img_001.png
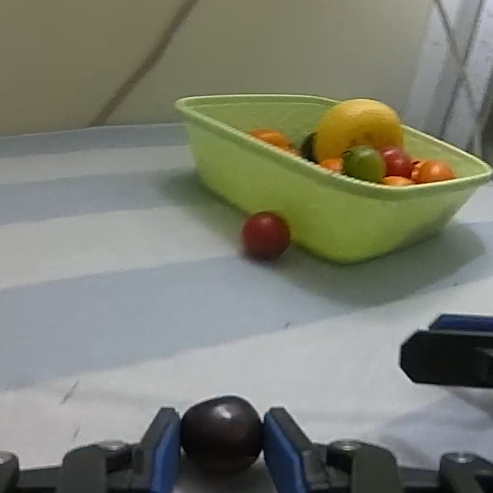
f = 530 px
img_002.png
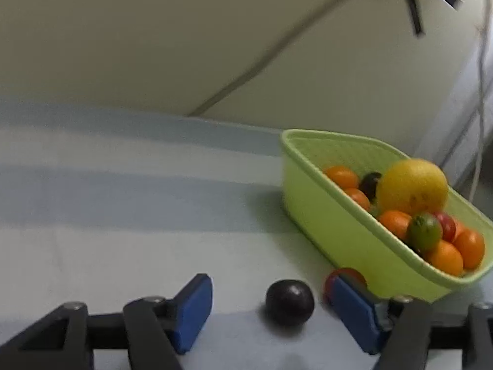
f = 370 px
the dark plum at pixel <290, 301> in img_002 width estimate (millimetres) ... 27
